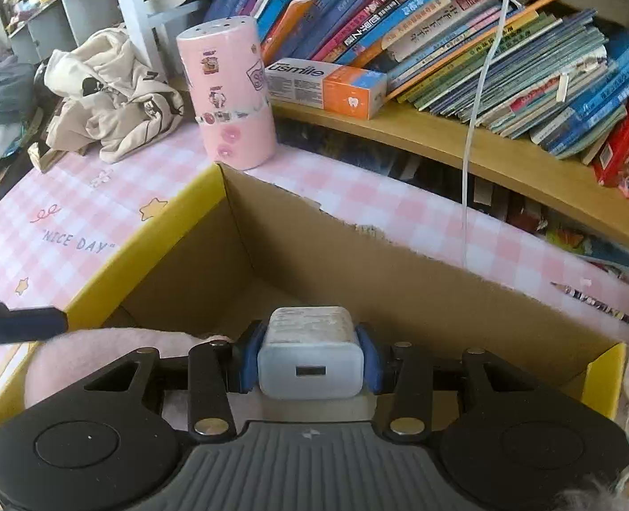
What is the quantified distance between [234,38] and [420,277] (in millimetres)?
263

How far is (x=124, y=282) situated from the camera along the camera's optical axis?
158mm

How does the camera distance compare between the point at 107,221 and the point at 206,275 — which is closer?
the point at 206,275

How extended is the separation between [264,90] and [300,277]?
21.5cm

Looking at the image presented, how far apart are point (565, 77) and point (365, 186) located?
0.254m

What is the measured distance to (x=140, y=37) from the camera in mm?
366

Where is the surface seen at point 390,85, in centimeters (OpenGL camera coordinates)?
(9.2, 20.2, -35.4)

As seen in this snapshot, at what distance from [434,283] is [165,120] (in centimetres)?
43.8

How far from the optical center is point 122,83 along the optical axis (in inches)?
15.29

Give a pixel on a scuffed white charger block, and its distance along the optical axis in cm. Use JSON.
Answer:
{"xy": [311, 355], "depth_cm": 11.0}

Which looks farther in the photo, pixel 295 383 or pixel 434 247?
pixel 434 247

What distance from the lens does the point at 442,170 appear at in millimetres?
427

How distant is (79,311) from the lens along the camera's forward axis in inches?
5.36

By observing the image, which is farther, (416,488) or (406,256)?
(406,256)

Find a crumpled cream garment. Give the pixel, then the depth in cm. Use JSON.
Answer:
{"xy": [110, 92], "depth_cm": 39.7}

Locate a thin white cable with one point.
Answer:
(471,130)

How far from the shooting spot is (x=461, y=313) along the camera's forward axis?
151 millimetres

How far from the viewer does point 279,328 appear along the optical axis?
124 mm

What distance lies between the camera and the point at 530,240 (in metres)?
0.284

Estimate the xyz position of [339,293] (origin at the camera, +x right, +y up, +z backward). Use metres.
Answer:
(0.016, -0.024, -0.211)
